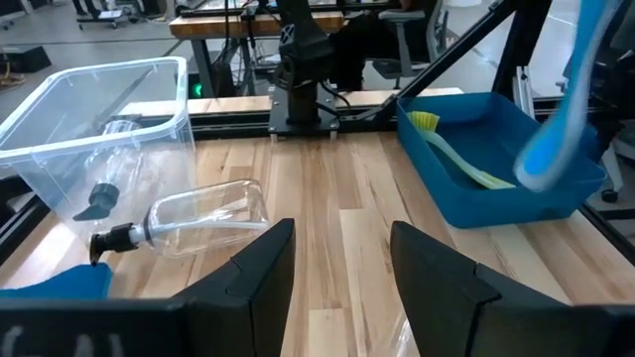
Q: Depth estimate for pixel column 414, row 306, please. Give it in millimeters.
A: 87 mm
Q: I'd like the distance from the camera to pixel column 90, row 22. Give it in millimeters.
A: 4563 mm
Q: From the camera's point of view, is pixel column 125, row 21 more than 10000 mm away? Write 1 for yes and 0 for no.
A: 0
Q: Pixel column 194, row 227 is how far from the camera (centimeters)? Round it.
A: 38 cm
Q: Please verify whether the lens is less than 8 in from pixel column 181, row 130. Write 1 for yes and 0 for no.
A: 0
